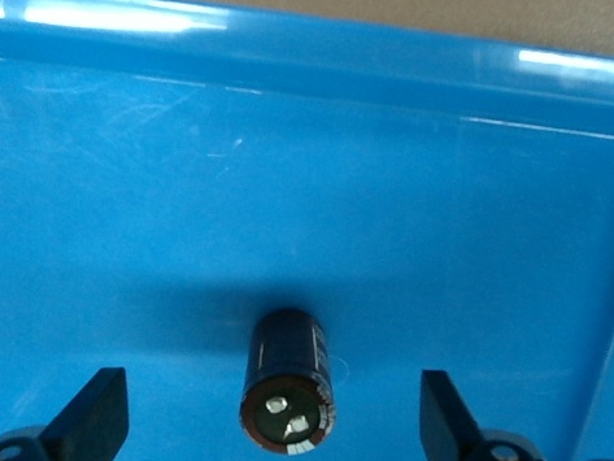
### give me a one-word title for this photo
capacitor

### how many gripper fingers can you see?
two fingers

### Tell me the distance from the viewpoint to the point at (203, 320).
19.9 centimeters, roughly.

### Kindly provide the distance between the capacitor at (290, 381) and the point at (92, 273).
Around 8.9 centimeters.

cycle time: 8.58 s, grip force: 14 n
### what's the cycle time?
8.58 s

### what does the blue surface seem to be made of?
it looks like smooth, shiny plastic.

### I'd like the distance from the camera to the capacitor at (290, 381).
Roughly 15.7 centimeters from the viewpoint.

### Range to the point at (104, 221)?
It's 18.5 centimeters away.

